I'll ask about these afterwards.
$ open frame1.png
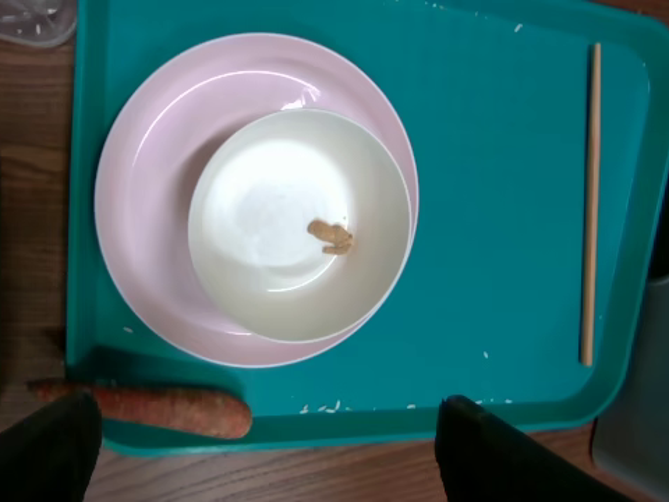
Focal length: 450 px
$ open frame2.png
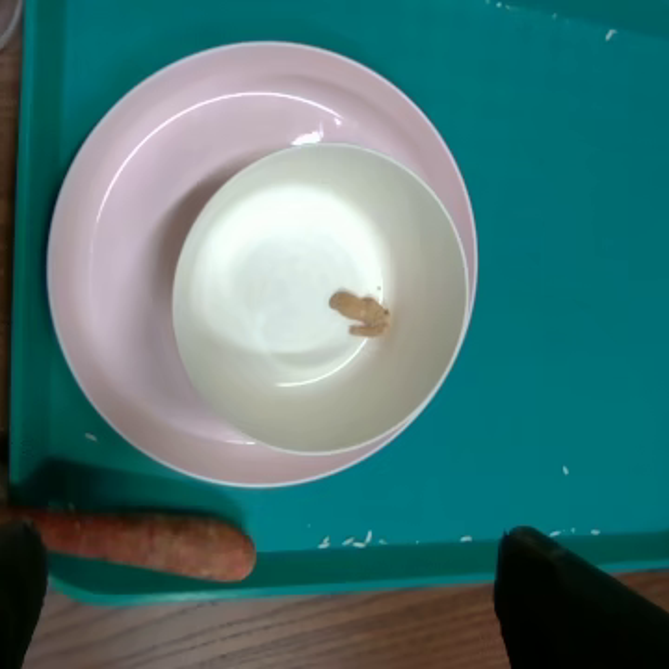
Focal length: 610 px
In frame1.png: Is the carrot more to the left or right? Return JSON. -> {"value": "left"}
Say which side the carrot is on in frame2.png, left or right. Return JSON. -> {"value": "left"}
